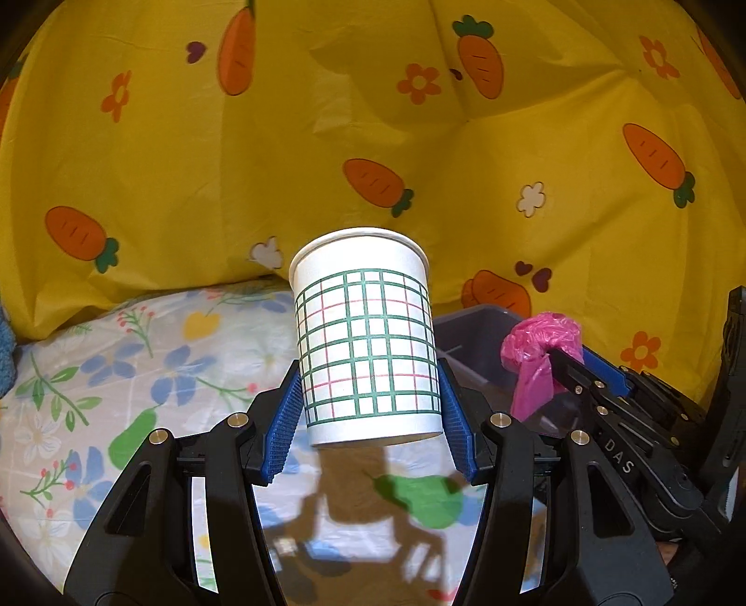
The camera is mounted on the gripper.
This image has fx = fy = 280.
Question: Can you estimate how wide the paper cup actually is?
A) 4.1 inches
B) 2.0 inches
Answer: B

